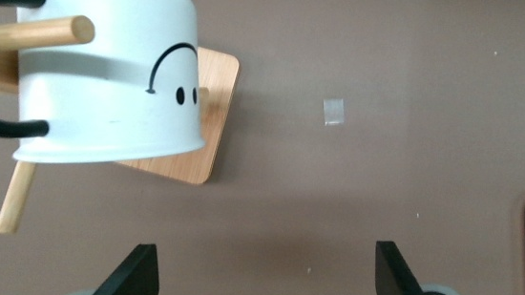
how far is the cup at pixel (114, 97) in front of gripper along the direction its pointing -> roughly 0.8 centimeters
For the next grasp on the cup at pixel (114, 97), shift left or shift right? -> left
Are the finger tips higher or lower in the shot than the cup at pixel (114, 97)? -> lower
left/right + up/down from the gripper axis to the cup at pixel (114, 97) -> left: 7.0 centimeters and up: 6.8 centimeters
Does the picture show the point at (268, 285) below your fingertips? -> yes
